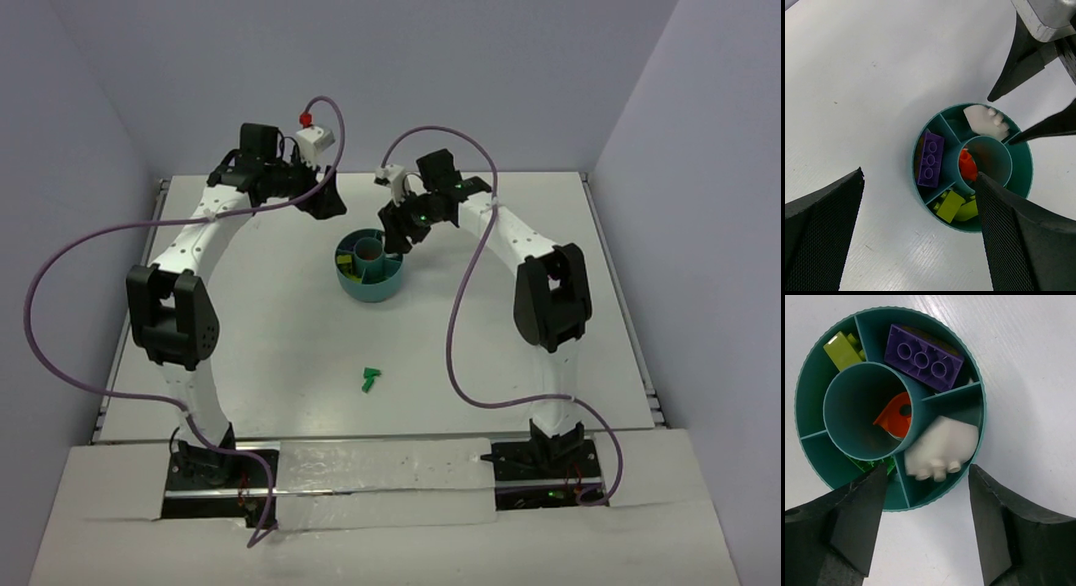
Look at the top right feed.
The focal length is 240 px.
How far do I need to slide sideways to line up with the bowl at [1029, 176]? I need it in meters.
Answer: 0.129 m to the right, roughly.
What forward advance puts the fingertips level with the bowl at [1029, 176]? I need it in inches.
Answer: 3.0 in forward.
